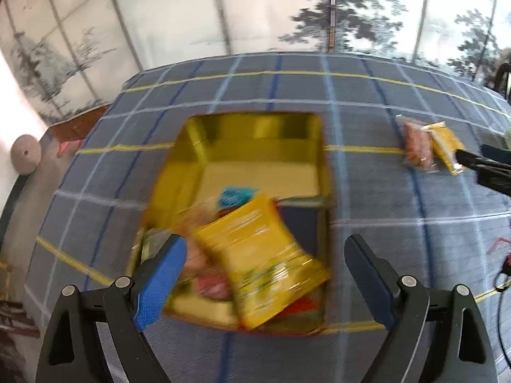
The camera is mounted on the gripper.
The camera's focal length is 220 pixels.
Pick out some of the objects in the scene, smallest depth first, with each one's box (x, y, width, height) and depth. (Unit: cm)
red package: [276, 296, 43, 22], 14.6 cm
yellow snack package: [195, 194, 135, 135], 14.8 cm
red package: [193, 267, 38, 33], 16.7 cm
red package: [398, 116, 36, 55], 23.7 cm
yellow snack package: [423, 121, 42, 54], 24.5 cm
yellow bin: [127, 111, 204, 224], 27.8 cm

